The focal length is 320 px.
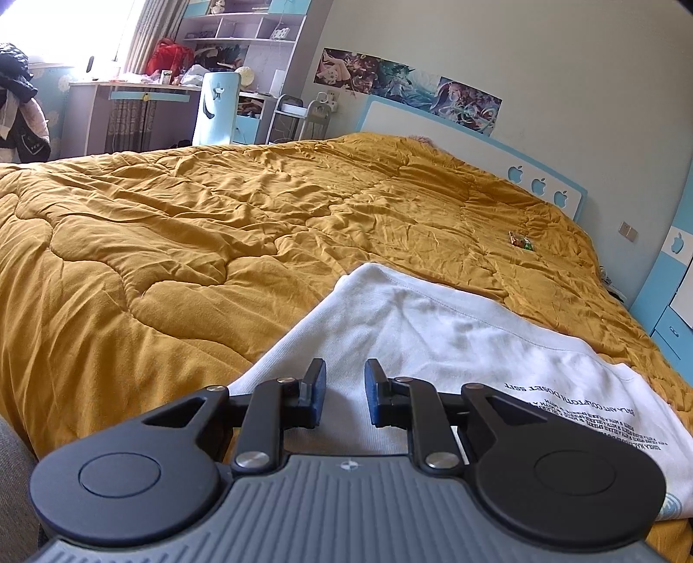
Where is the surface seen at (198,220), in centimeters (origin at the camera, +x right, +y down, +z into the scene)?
(-18.7, -8.7, 36.6)

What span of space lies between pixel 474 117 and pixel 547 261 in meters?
1.16

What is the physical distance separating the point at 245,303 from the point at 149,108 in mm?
2679

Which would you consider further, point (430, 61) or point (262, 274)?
point (430, 61)

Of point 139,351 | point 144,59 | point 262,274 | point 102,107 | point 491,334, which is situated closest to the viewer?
point 139,351

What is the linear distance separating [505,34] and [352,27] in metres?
1.02

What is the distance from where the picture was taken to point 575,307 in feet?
2.02

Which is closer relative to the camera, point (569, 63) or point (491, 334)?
point (491, 334)

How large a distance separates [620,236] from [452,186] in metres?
1.39

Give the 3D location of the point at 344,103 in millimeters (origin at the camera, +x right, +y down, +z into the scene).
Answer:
(-28, -1255, 1918)

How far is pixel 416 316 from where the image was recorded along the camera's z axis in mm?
299

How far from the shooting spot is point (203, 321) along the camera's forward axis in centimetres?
18.5

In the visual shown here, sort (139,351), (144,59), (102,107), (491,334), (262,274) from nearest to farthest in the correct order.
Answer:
(139,351) < (262,274) < (491,334) < (102,107) < (144,59)

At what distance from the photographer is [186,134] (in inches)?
90.04

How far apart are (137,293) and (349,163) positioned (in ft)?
4.26

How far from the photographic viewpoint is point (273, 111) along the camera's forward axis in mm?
1676

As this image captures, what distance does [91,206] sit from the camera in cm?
26.1

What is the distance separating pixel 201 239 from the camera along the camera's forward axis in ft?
0.97

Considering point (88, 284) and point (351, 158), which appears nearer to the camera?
point (88, 284)

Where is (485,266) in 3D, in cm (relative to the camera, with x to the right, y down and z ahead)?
(28.1, -4.9, 62.6)

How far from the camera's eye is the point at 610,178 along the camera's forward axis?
153.3 cm

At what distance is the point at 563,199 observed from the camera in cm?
166.7

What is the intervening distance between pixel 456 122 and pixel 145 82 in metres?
2.02
